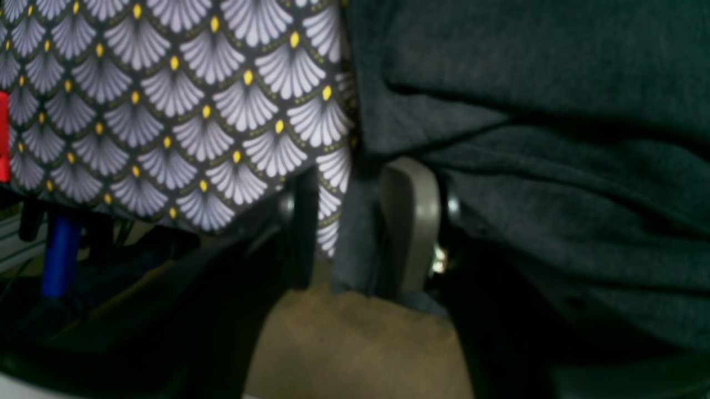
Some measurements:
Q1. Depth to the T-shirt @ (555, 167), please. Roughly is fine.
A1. 13 centimeters

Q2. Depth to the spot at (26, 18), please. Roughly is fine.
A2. 15 centimeters

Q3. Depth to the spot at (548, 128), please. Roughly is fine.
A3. 13 centimeters

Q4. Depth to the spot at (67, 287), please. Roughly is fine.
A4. 24 centimeters

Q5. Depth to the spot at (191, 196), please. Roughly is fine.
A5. 17 centimeters

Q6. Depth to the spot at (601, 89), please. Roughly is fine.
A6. 11 centimeters

